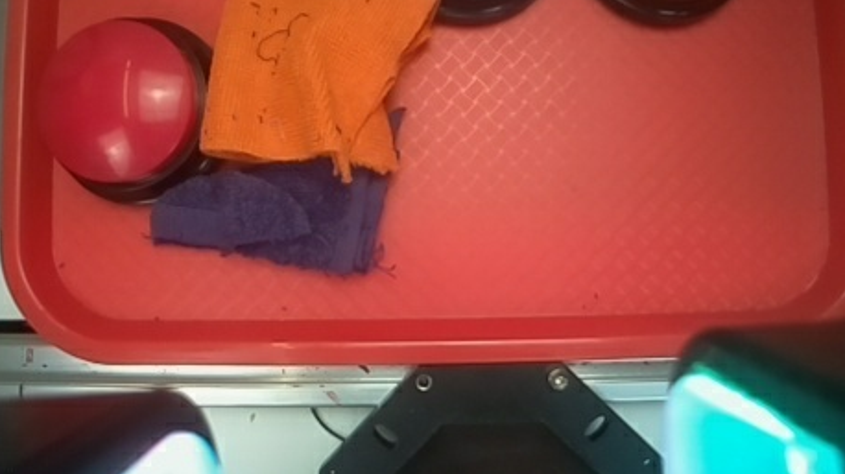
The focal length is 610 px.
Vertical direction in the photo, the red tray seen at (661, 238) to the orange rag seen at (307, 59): up.
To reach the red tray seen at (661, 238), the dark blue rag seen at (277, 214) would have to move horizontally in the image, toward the right.
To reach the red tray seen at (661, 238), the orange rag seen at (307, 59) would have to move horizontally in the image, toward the right.
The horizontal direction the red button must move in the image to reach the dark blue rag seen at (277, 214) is right.
